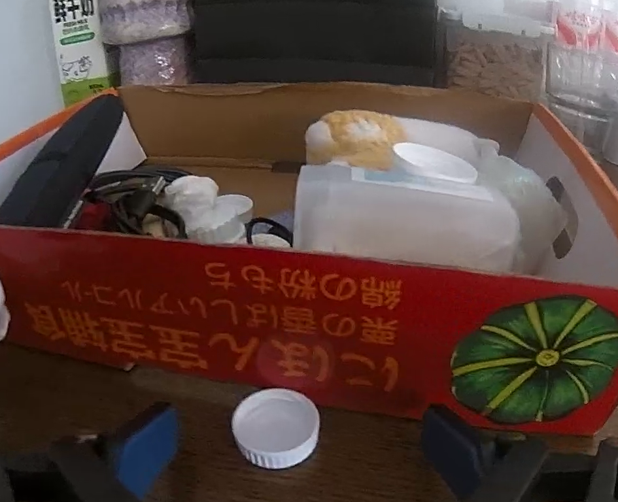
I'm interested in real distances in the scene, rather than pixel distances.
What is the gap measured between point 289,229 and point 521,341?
0.166m

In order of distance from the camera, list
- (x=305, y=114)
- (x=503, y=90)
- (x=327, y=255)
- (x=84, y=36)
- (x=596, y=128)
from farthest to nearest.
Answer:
(x=84, y=36)
(x=503, y=90)
(x=596, y=128)
(x=305, y=114)
(x=327, y=255)

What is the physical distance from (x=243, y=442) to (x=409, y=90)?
264 millimetres

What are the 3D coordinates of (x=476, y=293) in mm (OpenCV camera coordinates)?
(47, 11, 132)

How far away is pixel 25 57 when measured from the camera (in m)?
0.689

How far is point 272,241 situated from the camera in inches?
10.17

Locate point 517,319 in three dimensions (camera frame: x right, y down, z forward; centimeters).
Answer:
(6.2, 1.9, 13.4)

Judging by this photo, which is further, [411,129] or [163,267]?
[411,129]

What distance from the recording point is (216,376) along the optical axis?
177 millimetres

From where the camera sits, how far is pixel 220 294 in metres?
0.152

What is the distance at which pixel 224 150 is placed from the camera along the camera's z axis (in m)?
0.379

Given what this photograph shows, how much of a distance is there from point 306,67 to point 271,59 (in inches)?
1.55

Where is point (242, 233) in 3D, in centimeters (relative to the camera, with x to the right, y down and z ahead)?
(-3.7, -1.0, 26.8)

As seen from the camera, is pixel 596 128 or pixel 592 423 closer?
pixel 592 423

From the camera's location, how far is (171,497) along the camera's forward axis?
0.470ft

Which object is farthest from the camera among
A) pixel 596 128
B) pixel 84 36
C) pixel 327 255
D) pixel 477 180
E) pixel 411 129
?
pixel 84 36

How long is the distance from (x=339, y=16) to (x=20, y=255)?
39.9 centimetres

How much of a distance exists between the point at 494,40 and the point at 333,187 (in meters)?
0.357

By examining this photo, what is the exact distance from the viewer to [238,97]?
1.161 ft

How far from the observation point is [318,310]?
147 mm

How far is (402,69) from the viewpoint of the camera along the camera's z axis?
0.458 meters

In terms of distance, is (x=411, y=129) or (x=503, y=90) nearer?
(x=411, y=129)

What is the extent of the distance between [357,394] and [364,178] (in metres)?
0.080
